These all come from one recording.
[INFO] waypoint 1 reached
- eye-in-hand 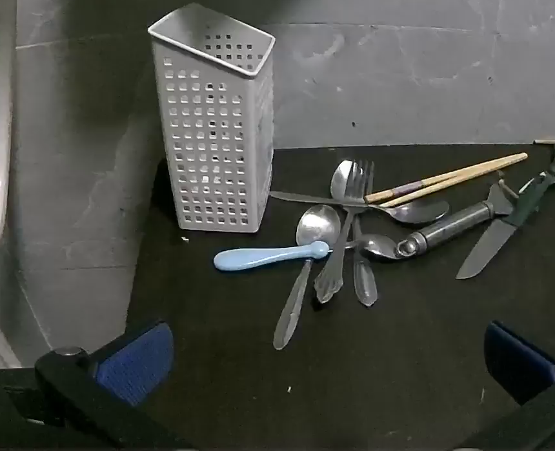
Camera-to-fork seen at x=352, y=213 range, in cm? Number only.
40.6
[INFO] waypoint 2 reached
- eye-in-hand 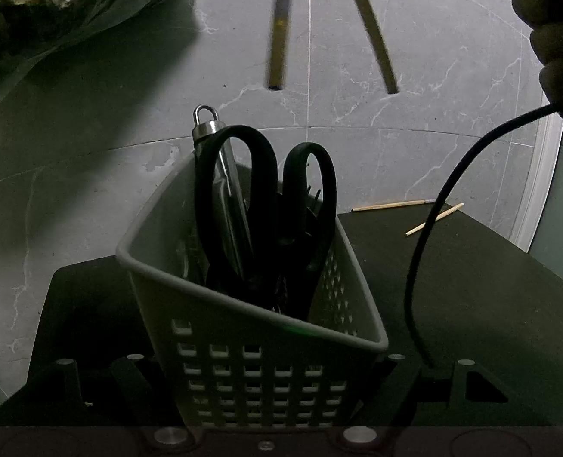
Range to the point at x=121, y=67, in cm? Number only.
29.7
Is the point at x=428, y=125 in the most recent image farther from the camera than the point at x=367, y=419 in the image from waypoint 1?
Yep
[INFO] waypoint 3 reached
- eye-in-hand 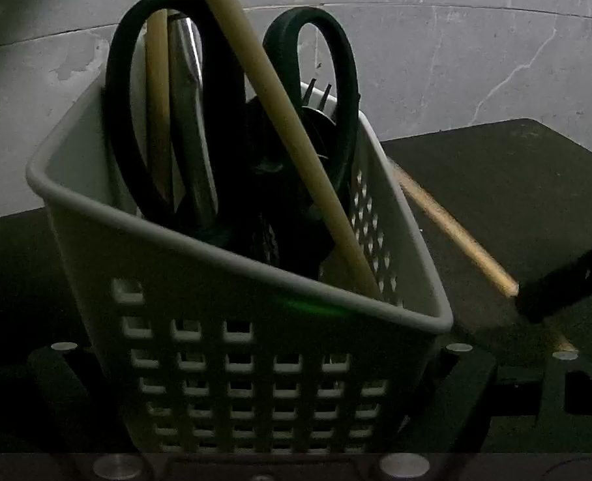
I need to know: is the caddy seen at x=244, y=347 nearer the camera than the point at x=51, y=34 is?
Yep
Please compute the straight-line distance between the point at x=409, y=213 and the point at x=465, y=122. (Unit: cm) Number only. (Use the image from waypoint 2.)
24.1
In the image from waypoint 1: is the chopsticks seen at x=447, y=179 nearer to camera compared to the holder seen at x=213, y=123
Nope
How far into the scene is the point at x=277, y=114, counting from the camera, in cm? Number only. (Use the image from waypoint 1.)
49.9
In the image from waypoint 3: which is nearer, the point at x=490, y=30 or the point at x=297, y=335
point at x=297, y=335
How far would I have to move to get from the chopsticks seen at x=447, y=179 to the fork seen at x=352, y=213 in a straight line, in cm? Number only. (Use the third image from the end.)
12.3
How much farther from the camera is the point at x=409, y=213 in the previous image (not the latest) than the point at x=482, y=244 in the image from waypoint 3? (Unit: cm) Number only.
17.6
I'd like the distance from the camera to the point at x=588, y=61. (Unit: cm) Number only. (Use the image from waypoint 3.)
56.3
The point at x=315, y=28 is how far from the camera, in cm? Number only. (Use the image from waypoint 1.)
44.7
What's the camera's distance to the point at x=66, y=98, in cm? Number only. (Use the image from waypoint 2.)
28.3
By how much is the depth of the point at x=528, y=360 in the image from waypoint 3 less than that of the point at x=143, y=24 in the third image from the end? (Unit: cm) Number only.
17.2
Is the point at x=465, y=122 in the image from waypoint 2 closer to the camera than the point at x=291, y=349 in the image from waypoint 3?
Nope
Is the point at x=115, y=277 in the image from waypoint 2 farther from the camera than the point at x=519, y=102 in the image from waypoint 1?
Nope
